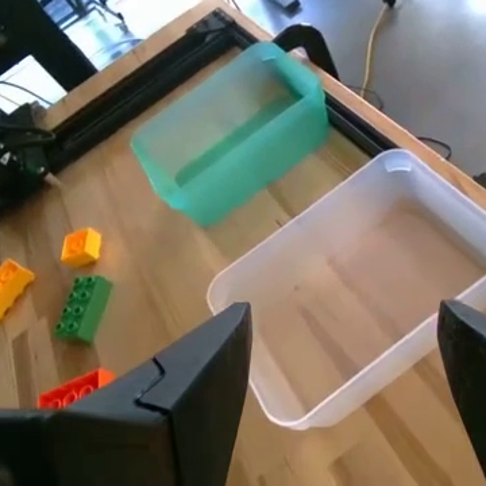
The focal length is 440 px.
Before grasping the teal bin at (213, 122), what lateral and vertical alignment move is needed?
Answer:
Shift 12.0 cm left and 1.0 cm up.
